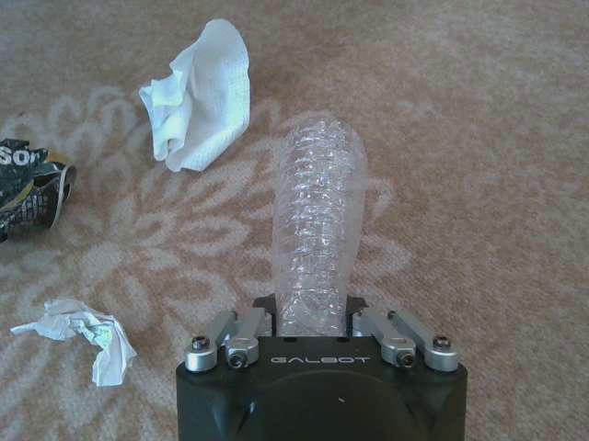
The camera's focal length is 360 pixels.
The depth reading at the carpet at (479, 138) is 31 cm.
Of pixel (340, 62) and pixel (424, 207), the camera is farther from pixel (340, 62).
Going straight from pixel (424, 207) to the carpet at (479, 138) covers 9 cm.
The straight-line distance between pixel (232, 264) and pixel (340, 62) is 26 cm.
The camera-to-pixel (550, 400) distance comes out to 20 cm.
